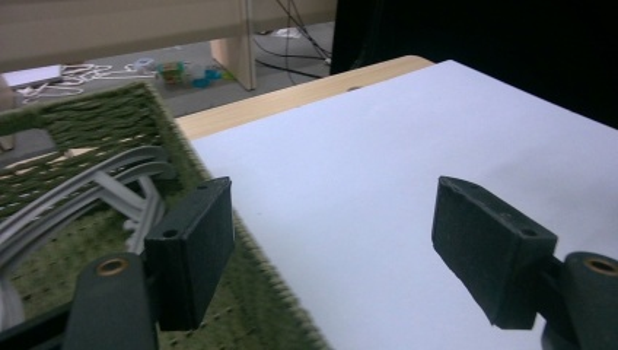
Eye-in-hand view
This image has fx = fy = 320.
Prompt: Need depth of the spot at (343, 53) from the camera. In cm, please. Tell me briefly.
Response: 158 centimeters or so.

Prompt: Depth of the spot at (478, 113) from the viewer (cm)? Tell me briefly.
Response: 52 centimeters.

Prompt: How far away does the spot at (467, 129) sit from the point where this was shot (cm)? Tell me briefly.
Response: The camera is 48 centimeters from the spot at (467, 129).

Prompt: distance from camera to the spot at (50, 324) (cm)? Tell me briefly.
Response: I'd estimate 6 centimeters.

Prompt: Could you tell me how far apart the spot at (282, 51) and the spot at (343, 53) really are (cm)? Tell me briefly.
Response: Best guess: 76 centimeters.

